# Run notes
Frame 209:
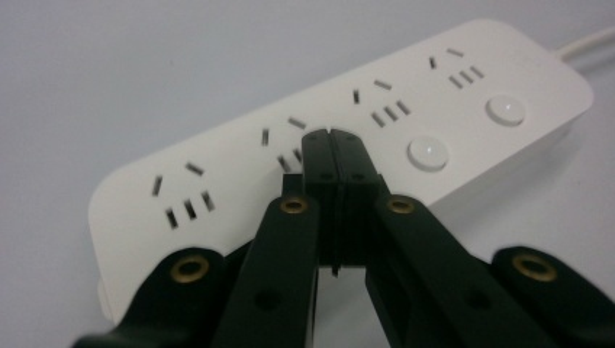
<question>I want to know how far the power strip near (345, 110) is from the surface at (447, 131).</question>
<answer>about 40 mm</answer>
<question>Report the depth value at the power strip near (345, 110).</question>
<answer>about 127 mm</answer>
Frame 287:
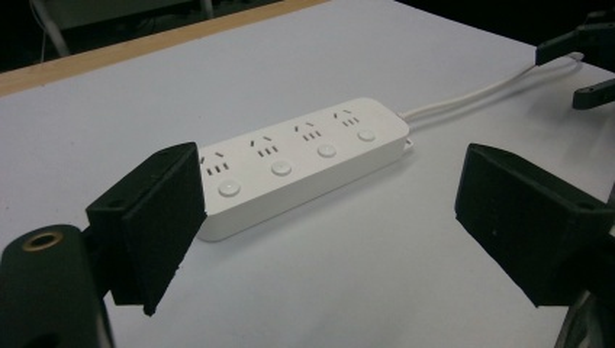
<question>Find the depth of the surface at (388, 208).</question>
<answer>about 256 mm</answer>
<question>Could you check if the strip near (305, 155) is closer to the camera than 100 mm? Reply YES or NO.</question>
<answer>NO</answer>
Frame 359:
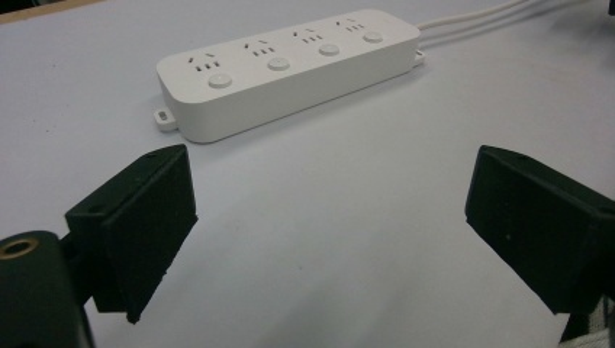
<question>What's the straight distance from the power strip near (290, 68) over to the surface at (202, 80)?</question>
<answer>about 57 mm</answer>
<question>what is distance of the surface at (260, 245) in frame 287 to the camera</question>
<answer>about 225 mm</answer>
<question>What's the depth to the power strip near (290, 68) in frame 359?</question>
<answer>about 209 mm</answer>
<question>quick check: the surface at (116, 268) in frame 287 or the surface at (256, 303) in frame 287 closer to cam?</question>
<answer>the surface at (116, 268) in frame 287</answer>
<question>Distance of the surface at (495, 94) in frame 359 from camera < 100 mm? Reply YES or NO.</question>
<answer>NO</answer>
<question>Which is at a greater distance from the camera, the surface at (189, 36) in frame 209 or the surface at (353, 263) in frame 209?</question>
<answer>the surface at (189, 36) in frame 209</answer>
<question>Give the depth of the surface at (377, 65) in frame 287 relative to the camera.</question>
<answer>about 437 mm</answer>
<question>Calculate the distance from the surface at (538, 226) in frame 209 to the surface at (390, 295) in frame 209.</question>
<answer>about 103 mm</answer>
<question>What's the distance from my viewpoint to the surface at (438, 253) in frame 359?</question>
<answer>about 149 mm</answer>
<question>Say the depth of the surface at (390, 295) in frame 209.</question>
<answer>about 71 mm</answer>
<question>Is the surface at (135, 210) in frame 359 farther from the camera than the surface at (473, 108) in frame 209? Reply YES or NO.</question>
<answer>NO</answer>
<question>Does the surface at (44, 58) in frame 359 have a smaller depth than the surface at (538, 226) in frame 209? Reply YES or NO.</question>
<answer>NO</answer>
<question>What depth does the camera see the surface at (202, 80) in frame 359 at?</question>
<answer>about 197 mm</answer>
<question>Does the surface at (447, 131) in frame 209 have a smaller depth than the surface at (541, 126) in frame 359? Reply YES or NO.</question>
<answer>YES</answer>
